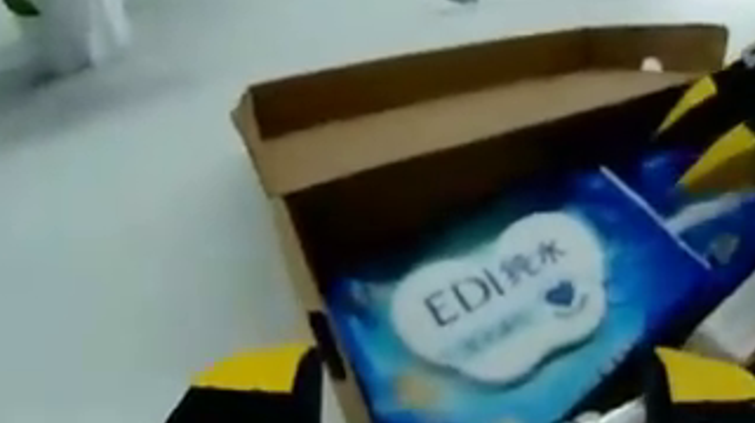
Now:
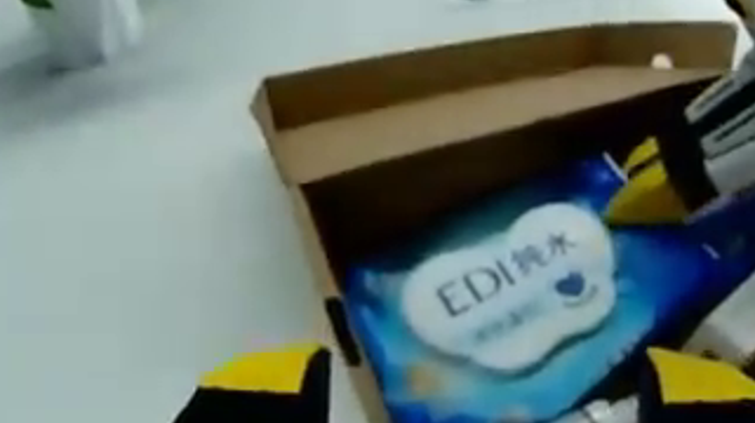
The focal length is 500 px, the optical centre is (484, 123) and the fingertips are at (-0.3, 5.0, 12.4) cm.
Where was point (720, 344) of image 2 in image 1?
[715, 351]
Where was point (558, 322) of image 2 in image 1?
[548, 332]
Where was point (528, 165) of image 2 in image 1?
[518, 172]
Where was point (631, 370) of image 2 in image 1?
[627, 377]
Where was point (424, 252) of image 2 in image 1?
[413, 262]
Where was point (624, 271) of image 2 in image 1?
[615, 279]
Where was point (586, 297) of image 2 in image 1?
[577, 307]
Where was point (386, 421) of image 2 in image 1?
out of view
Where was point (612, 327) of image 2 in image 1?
[603, 337]
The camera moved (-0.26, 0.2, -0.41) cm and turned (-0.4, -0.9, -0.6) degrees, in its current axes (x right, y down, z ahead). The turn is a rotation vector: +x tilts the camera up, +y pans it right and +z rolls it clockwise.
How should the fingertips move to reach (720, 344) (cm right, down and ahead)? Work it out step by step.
In image 1: (715, 351)
Lens distortion: too large to triangulate
Depth by eye ≈ 18.7 cm
Right of the camera ≈ 10.4 cm
Down from the camera ≈ 9.7 cm
Offset = (right, down, depth) - fingertips = (10.4, 9.7, 18.7) - (-0.3, 5.0, 12.4) = (10.7, 4.7, 6.3) cm
Would closing now pinch that exact spot? no
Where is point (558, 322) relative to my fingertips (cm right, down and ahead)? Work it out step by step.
In image 1: (548, 332)
Lens distortion: small
Corrected for the turn = (548, 332) rotated by (0.4, 0.9, 0.6) degrees = (554, 329)
Disparity in y = 329 - 322 = 7 px, too small to triangulate
Depth by eye ≈ 21.9 cm
Right of the camera ≈ 3.5 cm
Down from the camera ≈ 9.3 cm
Offset = (right, down, depth) - fingertips = (3.5, 9.3, 21.9) - (-0.3, 5.0, 12.4) = (3.8, 4.3, 9.5) cm
Would closing now pinch that exact spot? no
